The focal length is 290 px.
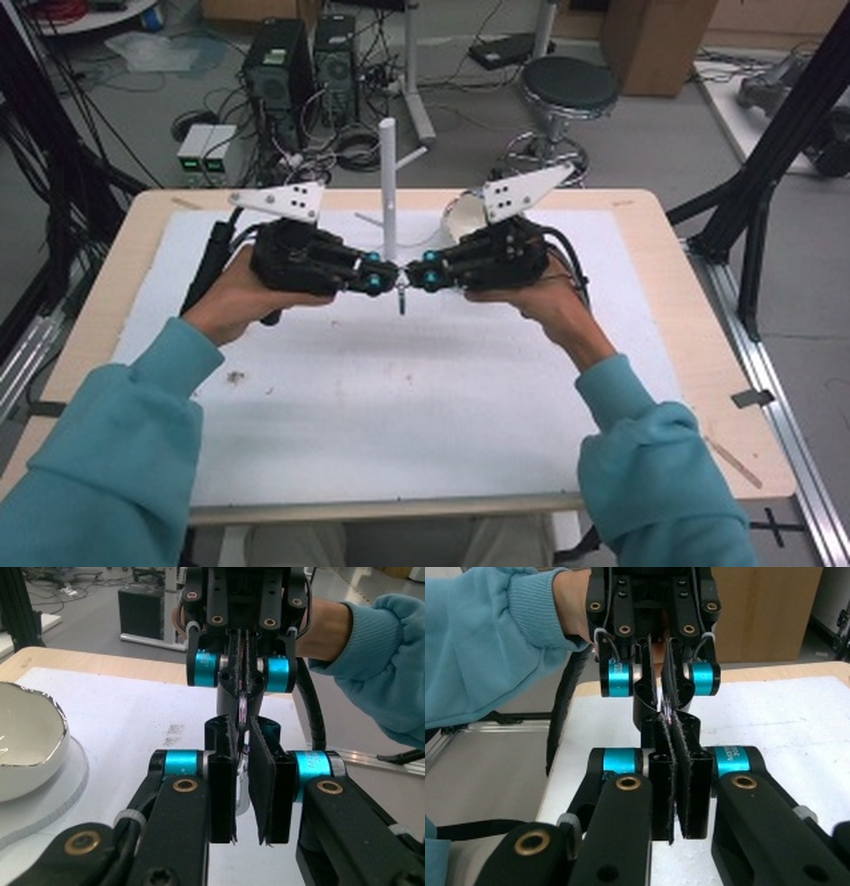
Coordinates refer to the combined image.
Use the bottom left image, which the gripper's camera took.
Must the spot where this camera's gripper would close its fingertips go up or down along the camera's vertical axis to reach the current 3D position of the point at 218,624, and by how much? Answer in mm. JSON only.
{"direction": "up", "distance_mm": 56}

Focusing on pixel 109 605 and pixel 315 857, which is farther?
pixel 109 605

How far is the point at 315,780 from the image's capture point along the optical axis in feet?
0.238

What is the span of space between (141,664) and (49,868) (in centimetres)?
61.8

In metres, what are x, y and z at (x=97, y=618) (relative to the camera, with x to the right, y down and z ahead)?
(-0.936, -0.883, 2.323)

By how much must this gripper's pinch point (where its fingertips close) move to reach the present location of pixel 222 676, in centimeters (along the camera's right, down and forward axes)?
(-0.5, -3.0, 2.5)

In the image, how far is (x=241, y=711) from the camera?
0.114 m

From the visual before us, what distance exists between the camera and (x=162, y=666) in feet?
2.099

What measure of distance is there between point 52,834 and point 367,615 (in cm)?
36.9

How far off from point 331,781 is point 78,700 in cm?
48.1

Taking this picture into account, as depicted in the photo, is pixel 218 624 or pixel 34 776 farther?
pixel 34 776

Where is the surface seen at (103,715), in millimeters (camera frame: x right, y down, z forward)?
(-172, -18, 455)

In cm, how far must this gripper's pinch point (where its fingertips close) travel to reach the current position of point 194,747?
31.5

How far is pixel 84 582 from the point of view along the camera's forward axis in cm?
303.6

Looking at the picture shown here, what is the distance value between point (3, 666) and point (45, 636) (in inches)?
65.07

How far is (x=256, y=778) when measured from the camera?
89 millimetres

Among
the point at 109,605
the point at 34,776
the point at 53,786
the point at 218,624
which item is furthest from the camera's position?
the point at 109,605

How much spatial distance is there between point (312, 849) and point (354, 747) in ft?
5.067

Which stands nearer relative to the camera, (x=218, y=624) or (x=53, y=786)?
(x=218, y=624)

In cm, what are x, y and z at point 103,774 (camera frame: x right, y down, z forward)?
(-13.9, 6.0, 36.7)

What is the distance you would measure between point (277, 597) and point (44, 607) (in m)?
2.780

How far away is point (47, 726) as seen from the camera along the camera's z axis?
345 mm

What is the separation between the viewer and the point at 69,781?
1.099 feet

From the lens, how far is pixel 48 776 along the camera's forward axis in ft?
0.988

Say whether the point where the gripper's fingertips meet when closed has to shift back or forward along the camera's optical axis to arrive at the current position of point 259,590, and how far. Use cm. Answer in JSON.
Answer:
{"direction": "forward", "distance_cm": 4.6}

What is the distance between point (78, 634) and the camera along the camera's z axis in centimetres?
205.9

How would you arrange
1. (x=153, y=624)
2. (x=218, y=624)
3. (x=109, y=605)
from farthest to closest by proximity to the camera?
(x=109, y=605) → (x=153, y=624) → (x=218, y=624)
